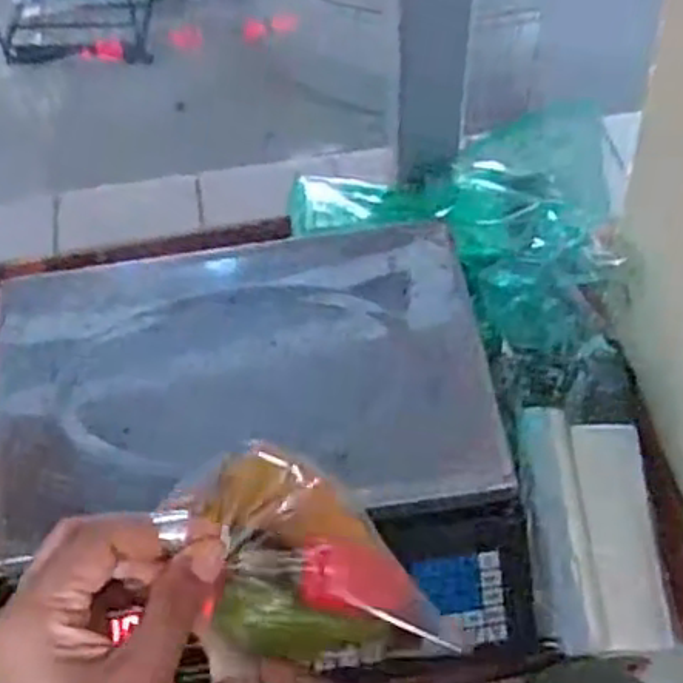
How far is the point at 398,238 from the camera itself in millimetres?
675

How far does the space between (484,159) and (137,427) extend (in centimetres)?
40.6

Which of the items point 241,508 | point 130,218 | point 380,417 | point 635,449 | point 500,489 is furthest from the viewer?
point 130,218

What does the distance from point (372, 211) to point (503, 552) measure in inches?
14.12

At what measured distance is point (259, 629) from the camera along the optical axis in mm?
356

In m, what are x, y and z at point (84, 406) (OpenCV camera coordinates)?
(-0.173, 0.044, 0.609)

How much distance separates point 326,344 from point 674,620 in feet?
1.023

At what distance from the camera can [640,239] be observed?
672mm

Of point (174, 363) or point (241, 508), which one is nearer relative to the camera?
point (241, 508)

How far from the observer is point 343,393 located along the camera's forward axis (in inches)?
24.85

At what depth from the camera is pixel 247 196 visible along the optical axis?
131.8cm

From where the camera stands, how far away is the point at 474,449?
0.597 metres

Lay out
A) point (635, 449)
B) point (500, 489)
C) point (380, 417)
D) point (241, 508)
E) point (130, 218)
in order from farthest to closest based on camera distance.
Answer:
point (130, 218) → point (635, 449) → point (380, 417) → point (500, 489) → point (241, 508)

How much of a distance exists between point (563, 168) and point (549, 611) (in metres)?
0.363

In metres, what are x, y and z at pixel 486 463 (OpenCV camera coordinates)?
(0.095, 0.080, 0.588)

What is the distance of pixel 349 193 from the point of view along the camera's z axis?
2.728 ft

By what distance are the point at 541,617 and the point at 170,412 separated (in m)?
0.298

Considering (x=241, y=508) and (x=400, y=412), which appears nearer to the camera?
(x=241, y=508)

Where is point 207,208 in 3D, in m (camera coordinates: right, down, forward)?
(-0.193, -0.190, 1.317)

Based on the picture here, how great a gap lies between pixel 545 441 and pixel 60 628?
0.451 metres

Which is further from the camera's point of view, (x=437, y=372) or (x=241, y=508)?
(x=437, y=372)

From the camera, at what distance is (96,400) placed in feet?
2.009

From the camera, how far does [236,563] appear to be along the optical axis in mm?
364
